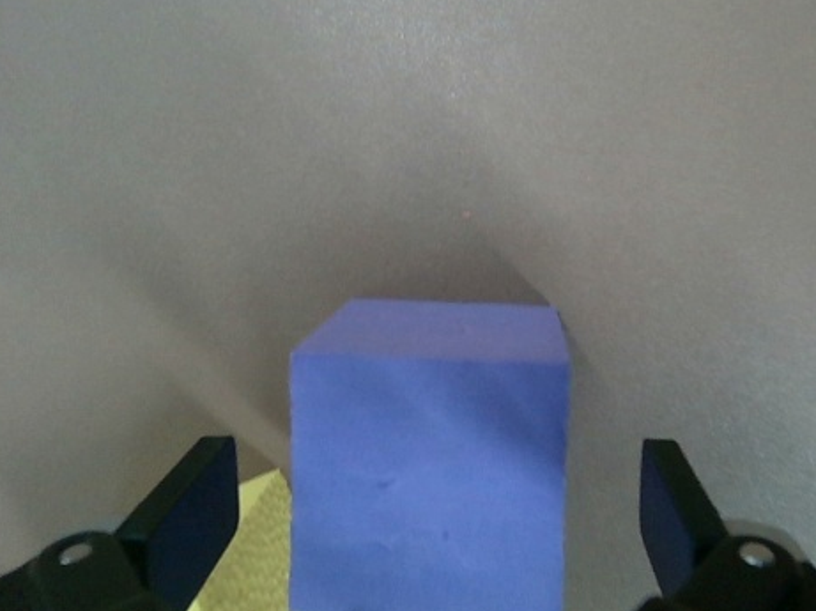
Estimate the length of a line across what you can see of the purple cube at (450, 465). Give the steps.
True size ≈ 5.7 cm
Opposite edges: (293, 460), (563, 469)
Size in the image = √((563 - 293)² + (469 - 460)²) = 270 px
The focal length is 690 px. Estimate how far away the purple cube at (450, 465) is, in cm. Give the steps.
Depth = focal length × true size / size in the image = 690 × 5.7 / 270 = 14.6 cm
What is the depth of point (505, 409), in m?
0.14
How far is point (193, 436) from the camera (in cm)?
20.7
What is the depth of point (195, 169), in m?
0.20
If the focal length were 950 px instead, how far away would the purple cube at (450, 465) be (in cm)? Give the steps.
Depth = focal length × true size / size in the image = 950 × 5.7 / 270 = 20.1 cm
